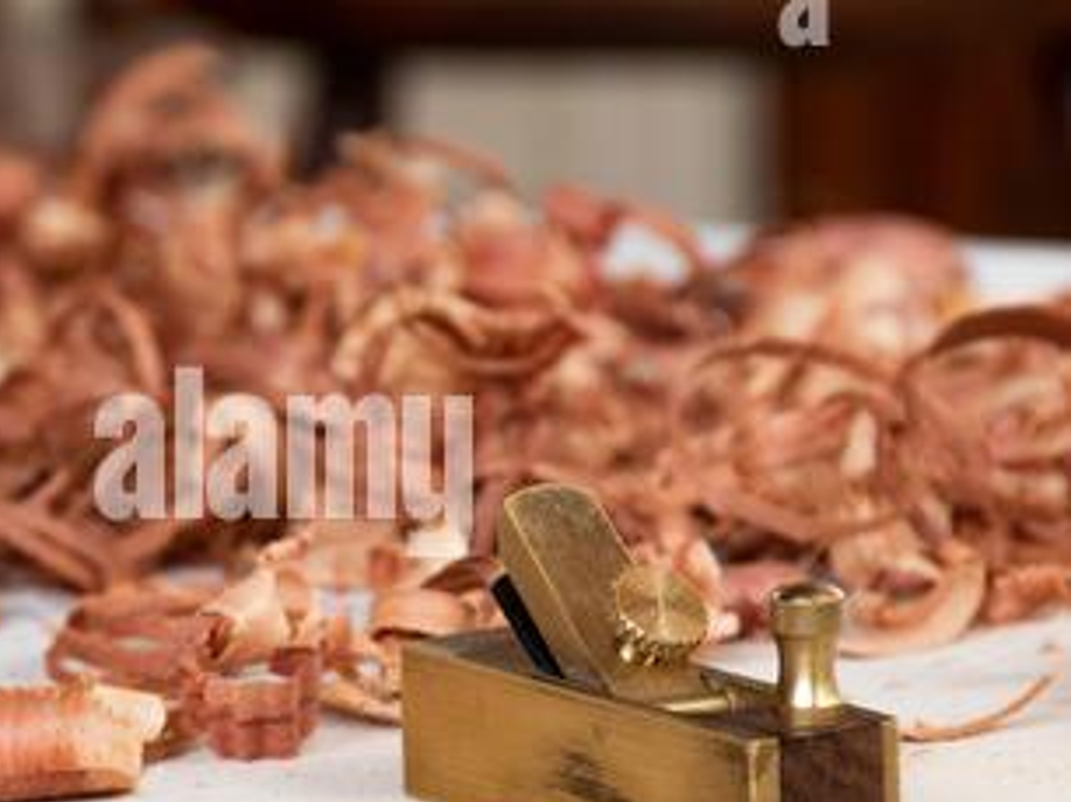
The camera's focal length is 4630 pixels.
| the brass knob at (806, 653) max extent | 2.2 cm |
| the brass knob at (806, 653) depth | 72.1 cm |
